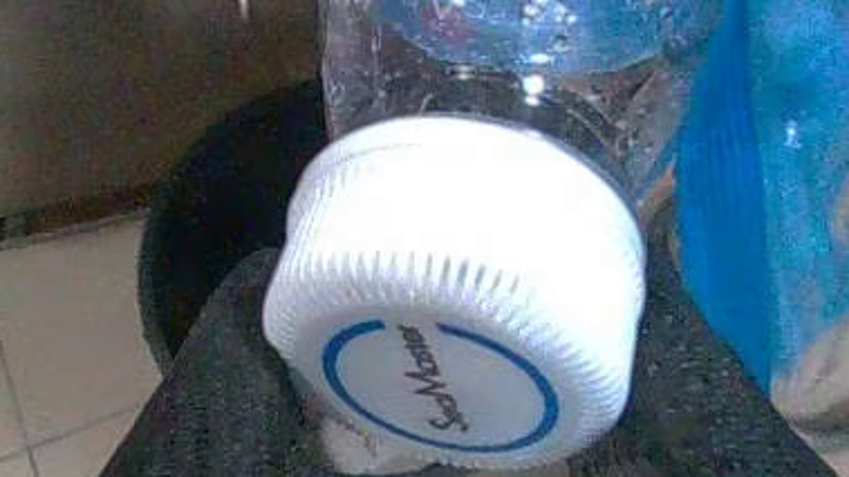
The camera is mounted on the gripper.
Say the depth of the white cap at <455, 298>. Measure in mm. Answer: 62 millimetres
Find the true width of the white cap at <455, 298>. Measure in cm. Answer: 2.8 centimetres
